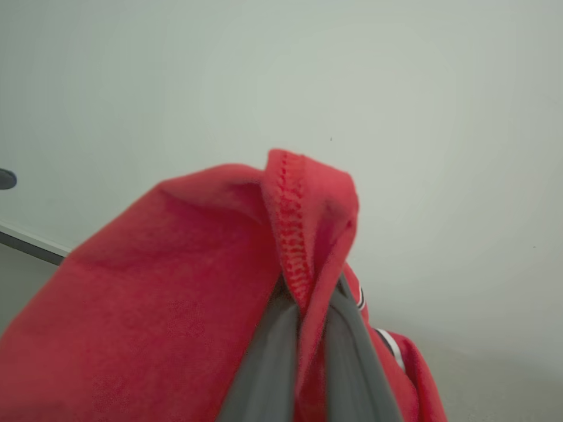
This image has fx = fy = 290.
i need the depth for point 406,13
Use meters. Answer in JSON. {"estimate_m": 0.534}
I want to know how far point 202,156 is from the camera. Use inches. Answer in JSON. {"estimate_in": 27.6}
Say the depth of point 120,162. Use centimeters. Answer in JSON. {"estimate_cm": 74.9}
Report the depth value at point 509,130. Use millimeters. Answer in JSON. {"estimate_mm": 539}
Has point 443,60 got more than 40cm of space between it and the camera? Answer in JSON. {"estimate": true}
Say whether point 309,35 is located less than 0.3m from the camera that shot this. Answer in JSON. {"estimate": false}
